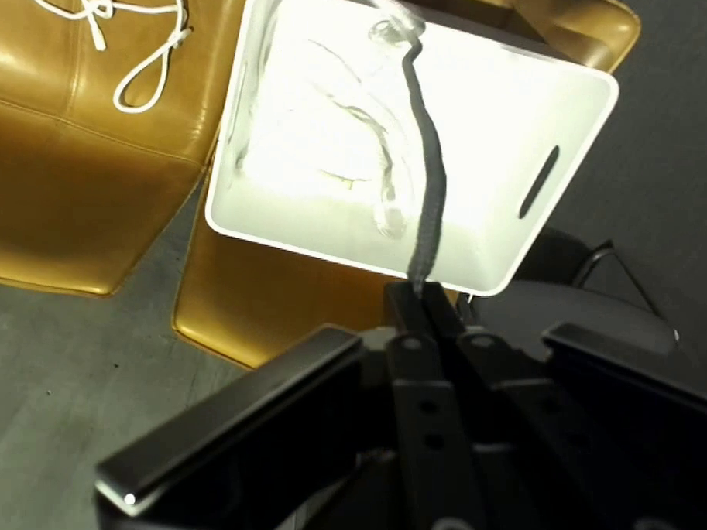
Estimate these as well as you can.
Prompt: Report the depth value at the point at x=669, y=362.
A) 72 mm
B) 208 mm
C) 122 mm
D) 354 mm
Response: C) 122 mm

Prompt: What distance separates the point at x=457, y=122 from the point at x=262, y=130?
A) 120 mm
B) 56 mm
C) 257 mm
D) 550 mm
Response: C) 257 mm

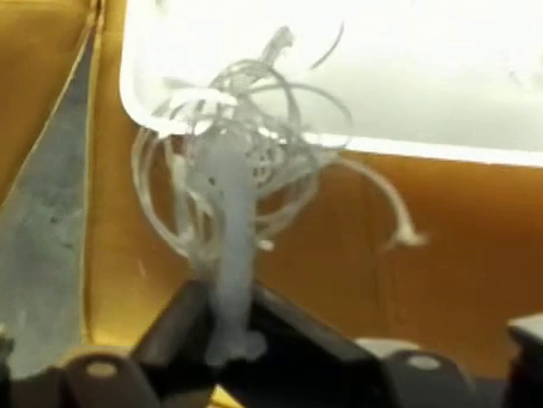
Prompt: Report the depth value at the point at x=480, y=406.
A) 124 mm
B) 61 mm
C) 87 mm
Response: A) 124 mm

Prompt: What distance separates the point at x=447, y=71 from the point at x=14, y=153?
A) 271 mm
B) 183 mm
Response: A) 271 mm

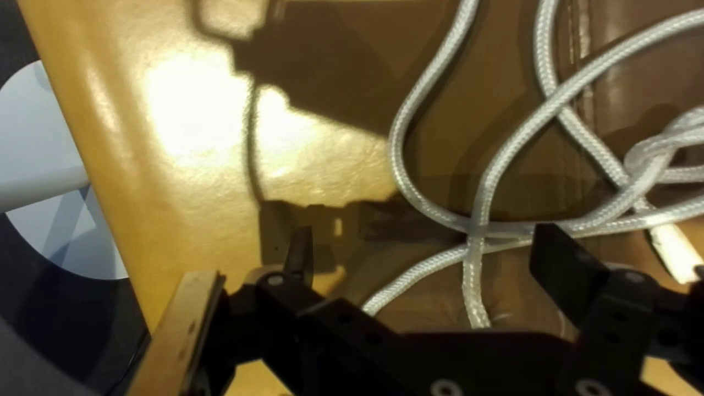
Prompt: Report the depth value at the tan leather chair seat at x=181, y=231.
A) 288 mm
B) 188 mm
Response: B) 188 mm

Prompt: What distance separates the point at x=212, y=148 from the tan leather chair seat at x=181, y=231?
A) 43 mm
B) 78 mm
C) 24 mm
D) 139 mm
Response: A) 43 mm

